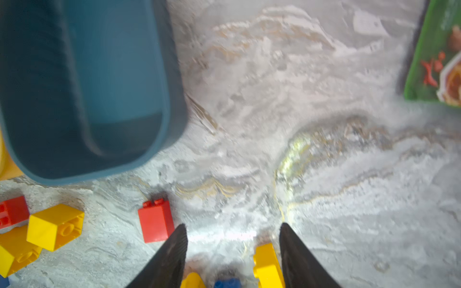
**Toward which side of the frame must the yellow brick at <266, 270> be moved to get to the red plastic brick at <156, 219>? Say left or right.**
Left

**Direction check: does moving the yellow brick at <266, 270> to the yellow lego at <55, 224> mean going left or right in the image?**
Left

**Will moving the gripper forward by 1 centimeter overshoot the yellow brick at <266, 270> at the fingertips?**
No

